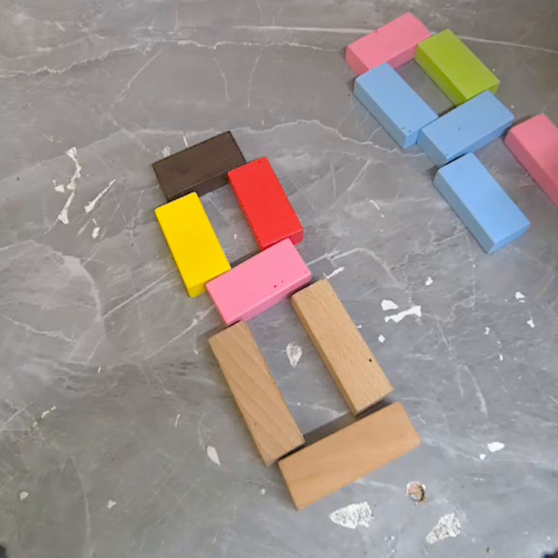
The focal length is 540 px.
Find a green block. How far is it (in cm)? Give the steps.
Location: (445, 60)
Endpoints: (428, 39), (478, 94)
Apparent span = sqrt((478 - 428)^2 + (94 - 39)^2) = 74 px
Real span ≈ 5.5 cm
Distance from the camera = focal length * real span / apparent span = 540 * 5.5 / 74 = 40.1 cm
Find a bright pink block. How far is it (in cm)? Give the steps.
Location: (393, 43)
Endpoints: (352, 67), (426, 27)
Apparent span = sqrt((426 - 352)^2 + (67 - 27)^2) = 84 px
Real span ≈ 6.5 cm
Distance from the camera = focal length * real span / apparent span = 540 * 6.5 / 84 = 41.8 cm
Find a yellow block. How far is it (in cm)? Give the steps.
Location: (201, 259)
Endpoints: (175, 200), (209, 280)
Apparent span = sqrt((209 - 175)^2 + (280 - 200)^2) = 87 px
Real span ≈ 5.7 cm
Distance from the camera = focal length * real span / apparent span = 540 * 5.7 / 87 = 35.4 cm
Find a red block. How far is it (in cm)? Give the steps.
Location: (259, 193)
Endpoints: (247, 163), (282, 240)
Apparent span = sqrt((282 - 247)^2 + (240 - 163)^2) = 85 px
Real span ≈ 5.7 cm
Distance from the camera = focal length * real span / apparent span = 540 * 5.7 / 85 = 36.2 cm
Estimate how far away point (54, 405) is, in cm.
31.6
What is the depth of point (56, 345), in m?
0.331
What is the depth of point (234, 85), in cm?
41.1
